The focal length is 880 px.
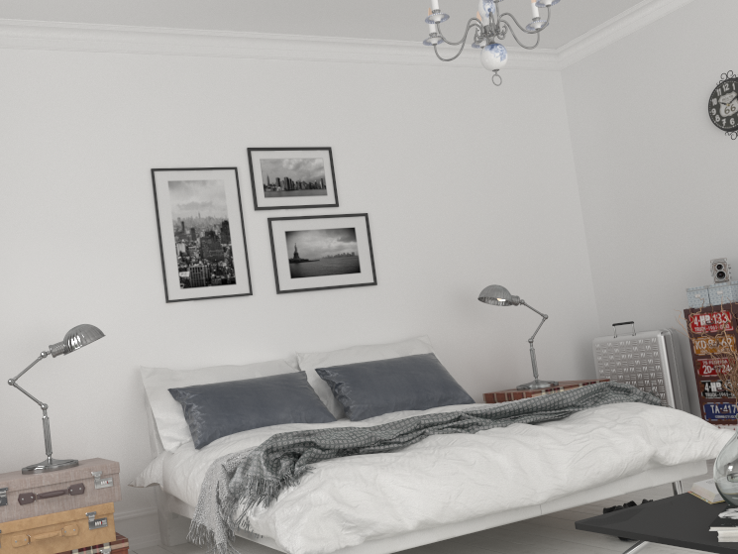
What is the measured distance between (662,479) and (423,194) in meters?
2.90

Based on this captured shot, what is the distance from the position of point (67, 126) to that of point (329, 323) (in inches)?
78.2

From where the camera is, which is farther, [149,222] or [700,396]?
[700,396]

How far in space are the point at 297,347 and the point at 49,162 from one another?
6.05 feet

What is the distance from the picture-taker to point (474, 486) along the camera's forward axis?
126 inches

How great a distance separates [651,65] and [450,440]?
368 centimetres

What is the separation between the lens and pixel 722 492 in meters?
2.57

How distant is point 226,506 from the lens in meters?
3.45

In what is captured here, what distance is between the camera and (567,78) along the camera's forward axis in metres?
6.83

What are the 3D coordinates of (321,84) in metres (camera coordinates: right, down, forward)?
(-0.32, -1.28, 5.86)

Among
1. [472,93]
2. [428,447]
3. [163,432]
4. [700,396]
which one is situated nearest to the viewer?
[428,447]

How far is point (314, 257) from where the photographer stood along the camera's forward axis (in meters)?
5.65

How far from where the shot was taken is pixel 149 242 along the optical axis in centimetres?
516

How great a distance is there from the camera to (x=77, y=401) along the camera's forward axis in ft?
15.9

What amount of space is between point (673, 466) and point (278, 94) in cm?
334

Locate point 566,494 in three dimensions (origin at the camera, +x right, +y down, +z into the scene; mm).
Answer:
(756, 833, 3390)

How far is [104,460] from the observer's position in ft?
14.5

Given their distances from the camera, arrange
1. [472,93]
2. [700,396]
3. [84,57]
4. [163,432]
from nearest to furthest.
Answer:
[163,432], [84,57], [700,396], [472,93]

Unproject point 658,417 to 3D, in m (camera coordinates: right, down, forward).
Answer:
(1.25, 0.61, 3.83)

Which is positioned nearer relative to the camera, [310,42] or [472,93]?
[310,42]

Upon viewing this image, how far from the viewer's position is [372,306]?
5.81 meters

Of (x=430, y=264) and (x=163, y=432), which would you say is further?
(x=430, y=264)

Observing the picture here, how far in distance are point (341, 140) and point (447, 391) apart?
1853 mm
